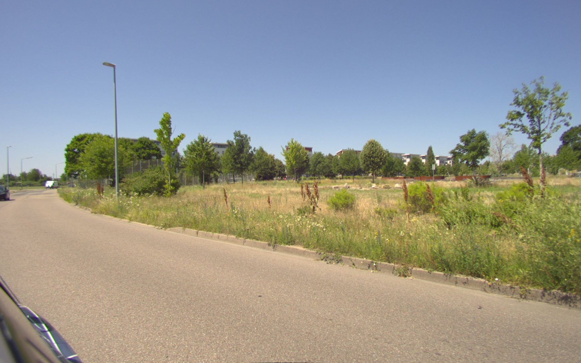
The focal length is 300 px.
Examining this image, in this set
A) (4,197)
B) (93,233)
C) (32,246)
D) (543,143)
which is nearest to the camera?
(32,246)

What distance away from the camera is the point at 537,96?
548 inches

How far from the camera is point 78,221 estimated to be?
1313 cm

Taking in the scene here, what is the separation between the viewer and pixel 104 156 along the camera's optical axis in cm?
4472

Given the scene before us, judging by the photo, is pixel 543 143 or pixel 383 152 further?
pixel 383 152

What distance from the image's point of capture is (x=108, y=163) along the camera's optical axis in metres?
45.2

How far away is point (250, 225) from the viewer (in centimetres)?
835

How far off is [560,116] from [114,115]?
75.6 feet

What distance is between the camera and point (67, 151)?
7615 centimetres

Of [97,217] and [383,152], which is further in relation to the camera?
[383,152]

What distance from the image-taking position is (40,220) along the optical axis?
13393 mm

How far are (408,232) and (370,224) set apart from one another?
1006 mm

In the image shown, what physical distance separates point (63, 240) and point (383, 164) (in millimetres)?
50381

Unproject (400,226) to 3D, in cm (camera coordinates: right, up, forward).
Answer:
(278, -108, 733)

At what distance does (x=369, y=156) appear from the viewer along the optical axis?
171 feet

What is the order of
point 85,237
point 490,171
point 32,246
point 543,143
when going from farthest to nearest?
point 490,171
point 543,143
point 85,237
point 32,246

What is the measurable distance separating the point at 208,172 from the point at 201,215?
176ft

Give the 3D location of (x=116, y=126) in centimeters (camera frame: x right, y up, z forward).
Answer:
(-986, 306, 1752)

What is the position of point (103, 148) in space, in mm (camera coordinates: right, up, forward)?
(-27399, 4732, 45286)

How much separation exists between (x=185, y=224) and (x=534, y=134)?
54.2 feet

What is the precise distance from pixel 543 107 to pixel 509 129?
5.14 ft

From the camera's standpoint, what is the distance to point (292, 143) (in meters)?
44.5

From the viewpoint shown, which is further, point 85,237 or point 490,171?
point 490,171
